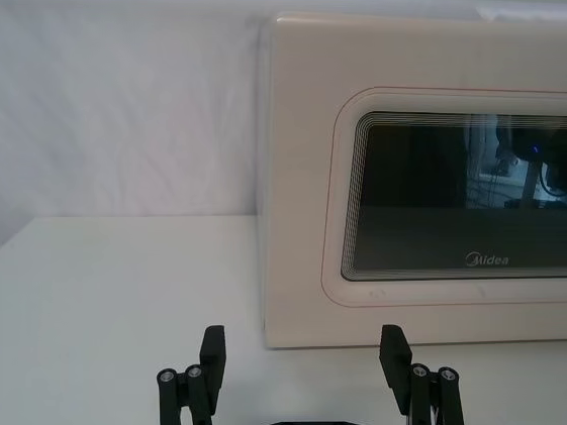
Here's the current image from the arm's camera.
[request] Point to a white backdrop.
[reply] <106, 111>
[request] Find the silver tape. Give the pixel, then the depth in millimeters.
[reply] no silver tape in view
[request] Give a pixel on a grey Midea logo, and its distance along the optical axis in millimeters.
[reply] <487, 258>, 301 millimeters
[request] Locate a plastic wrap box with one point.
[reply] no plastic wrap box visible
